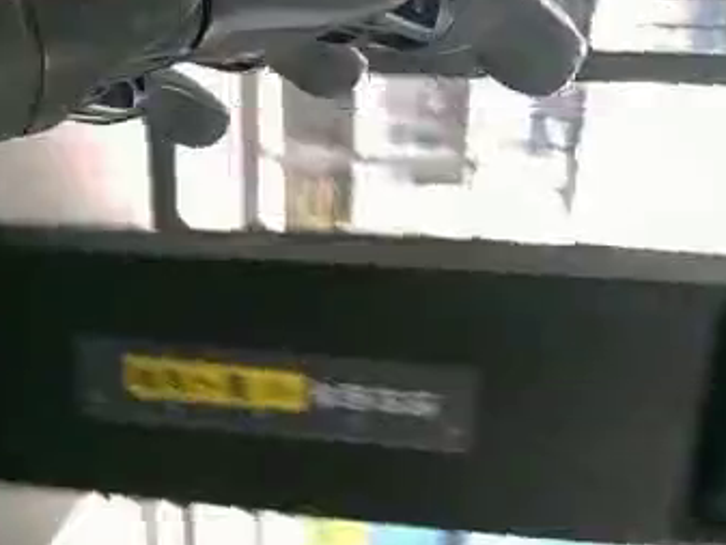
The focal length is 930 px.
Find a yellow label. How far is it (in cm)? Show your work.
Pixel: (166, 380)
Edges: (124, 375), (308, 395)
Span in pixels = sqrt((308 - 124)^2 + (395 - 375)^2) = 185 px
Physical span: about 10.0 cm
Distance = focal length * physical span / span in pixels = 930 * 10.0 / 185 = 50.3 cm
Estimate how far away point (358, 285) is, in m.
0.451
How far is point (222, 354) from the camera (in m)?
0.478
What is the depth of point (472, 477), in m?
0.478
